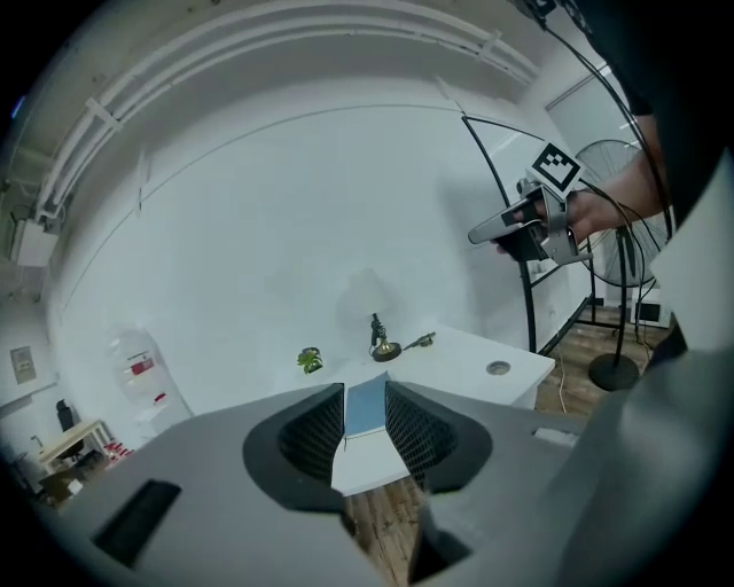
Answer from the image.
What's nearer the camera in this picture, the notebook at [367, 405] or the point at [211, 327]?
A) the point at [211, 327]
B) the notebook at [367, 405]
B
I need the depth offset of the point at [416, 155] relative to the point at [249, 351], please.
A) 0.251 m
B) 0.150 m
B
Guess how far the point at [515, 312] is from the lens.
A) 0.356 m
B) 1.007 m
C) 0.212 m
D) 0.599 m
B
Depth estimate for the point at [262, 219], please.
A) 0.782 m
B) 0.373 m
A
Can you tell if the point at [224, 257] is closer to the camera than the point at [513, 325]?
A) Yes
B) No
A
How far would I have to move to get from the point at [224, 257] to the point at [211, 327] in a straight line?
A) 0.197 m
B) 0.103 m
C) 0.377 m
C
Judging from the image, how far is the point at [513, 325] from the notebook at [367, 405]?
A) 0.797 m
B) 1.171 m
B
